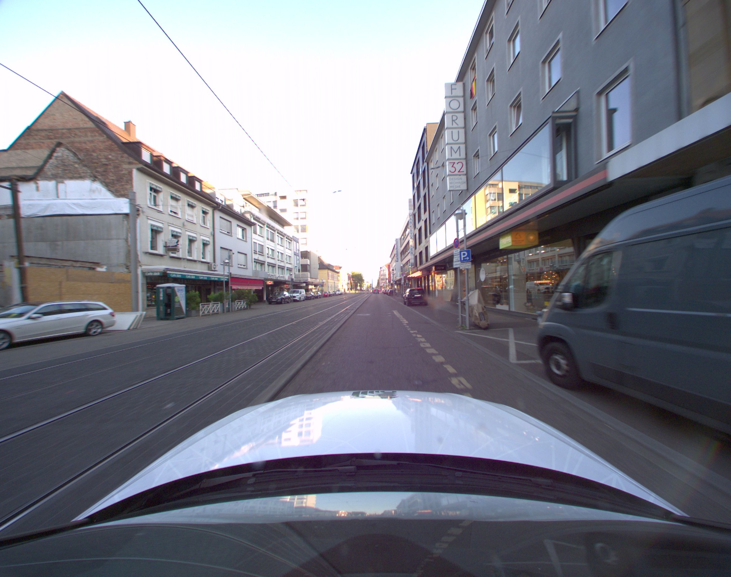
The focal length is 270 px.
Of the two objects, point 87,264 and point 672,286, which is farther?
point 87,264

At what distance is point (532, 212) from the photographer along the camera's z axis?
845 centimetres

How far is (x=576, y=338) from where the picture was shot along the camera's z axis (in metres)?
3.73

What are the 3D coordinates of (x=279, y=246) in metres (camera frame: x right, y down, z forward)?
(-15.96, -7.04, 48.09)

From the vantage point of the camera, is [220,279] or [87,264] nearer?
[87,264]

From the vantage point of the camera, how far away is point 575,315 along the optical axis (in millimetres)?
3730

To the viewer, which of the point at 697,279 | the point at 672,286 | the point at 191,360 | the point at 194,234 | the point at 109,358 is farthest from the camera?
the point at 194,234

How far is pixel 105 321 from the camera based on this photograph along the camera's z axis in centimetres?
1203

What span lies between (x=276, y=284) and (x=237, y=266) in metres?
12.3

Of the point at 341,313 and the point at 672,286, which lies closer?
the point at 672,286

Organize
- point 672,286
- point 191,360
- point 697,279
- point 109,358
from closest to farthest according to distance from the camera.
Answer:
point 697,279
point 672,286
point 191,360
point 109,358

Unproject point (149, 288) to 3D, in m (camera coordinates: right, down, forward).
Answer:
(-16.25, 0.13, 20.14)

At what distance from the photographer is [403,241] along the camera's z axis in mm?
64932

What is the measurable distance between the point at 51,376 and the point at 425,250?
33.4 meters

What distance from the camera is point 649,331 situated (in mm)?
2743

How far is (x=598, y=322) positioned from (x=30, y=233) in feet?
98.8

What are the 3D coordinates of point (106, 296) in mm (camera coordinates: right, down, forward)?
(-15968, 591, 16526)

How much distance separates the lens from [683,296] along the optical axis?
2.44 meters

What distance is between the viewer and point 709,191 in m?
2.29

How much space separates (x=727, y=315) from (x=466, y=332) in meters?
7.18

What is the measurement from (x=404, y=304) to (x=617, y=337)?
23.2 metres

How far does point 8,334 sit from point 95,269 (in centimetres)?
882

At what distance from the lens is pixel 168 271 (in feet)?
63.8
